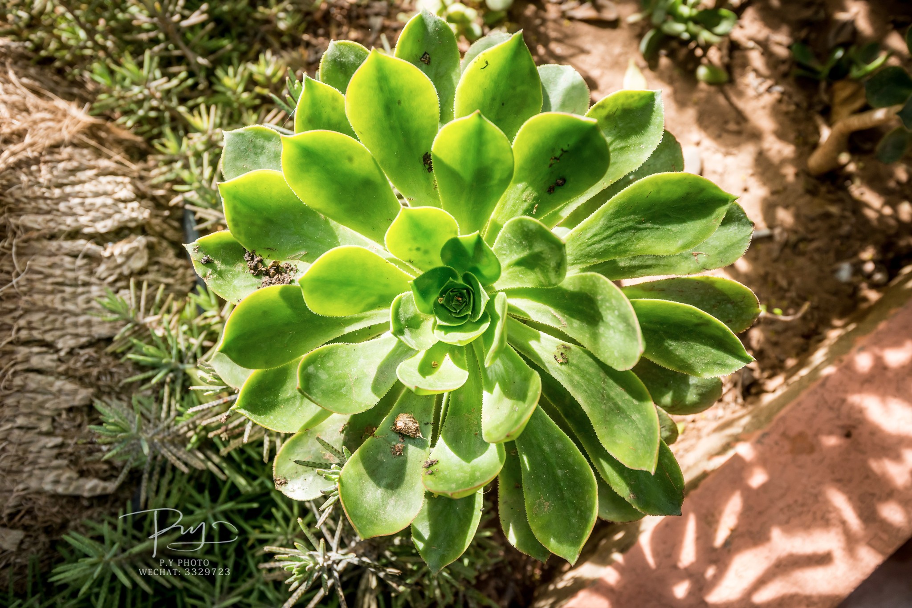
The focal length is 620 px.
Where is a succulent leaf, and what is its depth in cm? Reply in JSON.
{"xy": [650, 220], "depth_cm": 24.8}
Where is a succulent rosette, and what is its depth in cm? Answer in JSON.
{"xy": [475, 294], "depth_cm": 25.8}
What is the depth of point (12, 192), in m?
0.331
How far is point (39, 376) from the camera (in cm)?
32.9
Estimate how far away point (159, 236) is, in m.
0.373
